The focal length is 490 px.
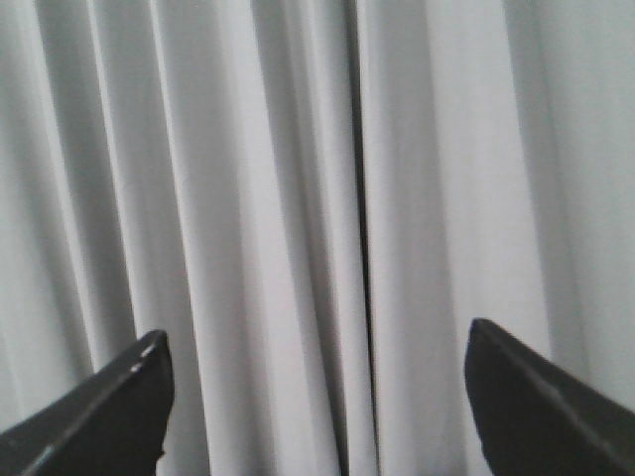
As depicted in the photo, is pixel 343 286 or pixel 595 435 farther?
pixel 343 286

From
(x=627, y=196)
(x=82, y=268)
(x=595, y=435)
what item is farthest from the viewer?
(x=82, y=268)

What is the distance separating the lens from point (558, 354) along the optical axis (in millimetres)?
636

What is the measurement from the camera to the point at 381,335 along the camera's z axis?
2.175ft

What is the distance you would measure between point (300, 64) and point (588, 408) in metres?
0.662

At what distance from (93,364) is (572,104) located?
2.472ft

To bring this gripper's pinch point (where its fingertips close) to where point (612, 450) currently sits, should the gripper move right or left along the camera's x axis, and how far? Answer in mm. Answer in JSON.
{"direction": "right", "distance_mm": 36}

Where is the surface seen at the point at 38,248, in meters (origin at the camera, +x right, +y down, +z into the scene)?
(-0.416, 0.033, 0.741)

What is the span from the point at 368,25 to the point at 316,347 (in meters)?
0.438

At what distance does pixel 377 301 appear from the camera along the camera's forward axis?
2.171 ft

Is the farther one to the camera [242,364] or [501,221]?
[242,364]

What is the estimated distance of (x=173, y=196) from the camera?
0.727 metres

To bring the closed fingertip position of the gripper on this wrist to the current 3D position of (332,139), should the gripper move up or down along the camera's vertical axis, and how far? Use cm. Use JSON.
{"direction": "up", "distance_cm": 14.9}

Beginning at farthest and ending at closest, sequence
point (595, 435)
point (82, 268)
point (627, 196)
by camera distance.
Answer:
point (82, 268), point (627, 196), point (595, 435)

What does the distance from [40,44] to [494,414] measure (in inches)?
31.66

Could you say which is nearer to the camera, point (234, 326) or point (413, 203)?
point (413, 203)

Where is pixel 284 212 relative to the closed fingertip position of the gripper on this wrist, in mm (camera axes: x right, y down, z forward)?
(-44, -51, 548)

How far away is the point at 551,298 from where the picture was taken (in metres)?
0.633

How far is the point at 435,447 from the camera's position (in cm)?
68.5

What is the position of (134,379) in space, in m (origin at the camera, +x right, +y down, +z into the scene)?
(-0.033, 0.028, 0.091)

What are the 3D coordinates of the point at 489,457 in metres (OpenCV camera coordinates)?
(0.037, 0.048, 0.103)

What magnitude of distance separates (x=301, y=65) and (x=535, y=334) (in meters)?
0.476

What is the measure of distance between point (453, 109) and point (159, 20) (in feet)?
1.370

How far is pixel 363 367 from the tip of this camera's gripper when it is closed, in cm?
57.9

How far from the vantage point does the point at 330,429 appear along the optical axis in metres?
0.692

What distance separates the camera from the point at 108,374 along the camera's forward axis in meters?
0.091

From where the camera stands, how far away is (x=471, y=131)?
2.131 ft
